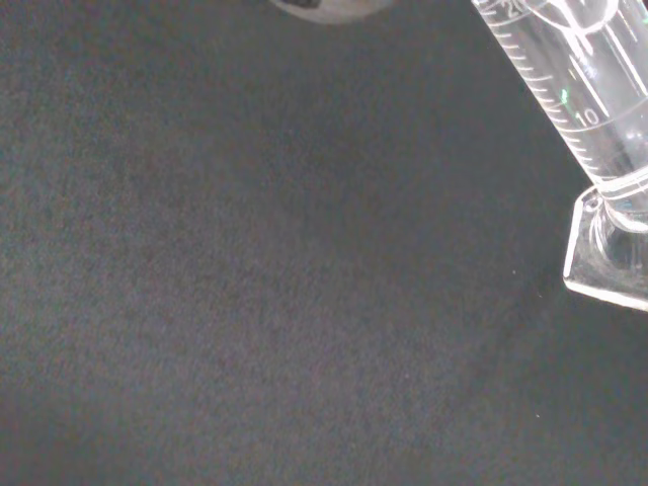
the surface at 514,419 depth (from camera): 0.308m
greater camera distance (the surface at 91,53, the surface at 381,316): The surface at 381,316
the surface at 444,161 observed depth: 0.270m
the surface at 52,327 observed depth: 0.266m
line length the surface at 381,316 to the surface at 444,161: 0.076m
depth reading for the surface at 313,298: 0.278m
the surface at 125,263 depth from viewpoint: 0.263m
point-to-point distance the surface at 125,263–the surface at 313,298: 0.082m
